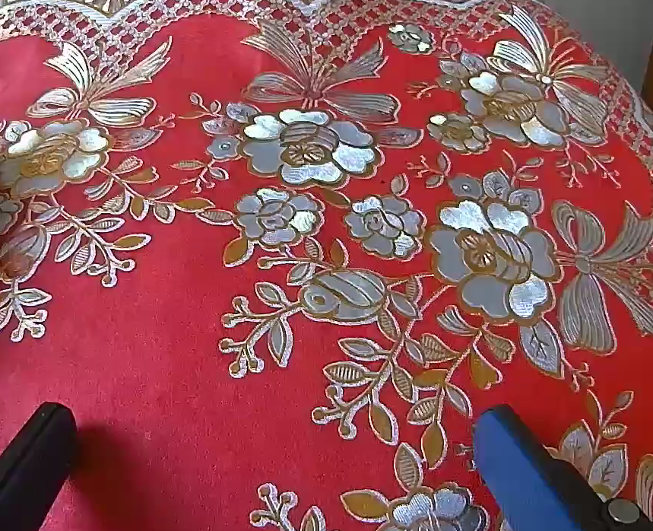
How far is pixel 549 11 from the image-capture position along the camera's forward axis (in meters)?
0.233

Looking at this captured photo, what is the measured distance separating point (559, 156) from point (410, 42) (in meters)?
0.094

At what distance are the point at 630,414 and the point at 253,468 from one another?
116 millimetres

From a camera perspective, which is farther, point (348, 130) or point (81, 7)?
point (81, 7)

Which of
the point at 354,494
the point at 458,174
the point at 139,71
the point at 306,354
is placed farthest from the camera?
the point at 139,71

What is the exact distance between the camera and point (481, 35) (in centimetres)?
22.1

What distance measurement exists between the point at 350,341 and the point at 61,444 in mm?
81

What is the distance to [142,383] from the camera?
115 millimetres

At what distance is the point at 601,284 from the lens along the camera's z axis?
0.149m

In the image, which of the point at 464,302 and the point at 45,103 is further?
the point at 45,103

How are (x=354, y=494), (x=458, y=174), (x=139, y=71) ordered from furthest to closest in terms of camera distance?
(x=139, y=71) > (x=458, y=174) > (x=354, y=494)

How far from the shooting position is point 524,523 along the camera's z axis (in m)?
0.083

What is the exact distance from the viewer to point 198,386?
0.382ft

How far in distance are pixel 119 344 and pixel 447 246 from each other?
0.107 metres

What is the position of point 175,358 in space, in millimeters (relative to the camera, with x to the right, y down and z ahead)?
(-41, 25, 121)

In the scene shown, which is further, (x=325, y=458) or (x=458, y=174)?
(x=458, y=174)

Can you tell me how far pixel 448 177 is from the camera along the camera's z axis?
0.172 m

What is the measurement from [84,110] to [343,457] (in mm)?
181

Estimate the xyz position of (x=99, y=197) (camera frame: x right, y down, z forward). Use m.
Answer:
(-0.081, -0.025, 0.154)

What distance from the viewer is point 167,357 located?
121 mm

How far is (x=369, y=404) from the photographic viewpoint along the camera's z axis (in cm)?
11.8

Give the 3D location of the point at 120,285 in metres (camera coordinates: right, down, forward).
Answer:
(-0.062, 0.006, 0.132)

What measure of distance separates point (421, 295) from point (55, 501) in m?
0.118
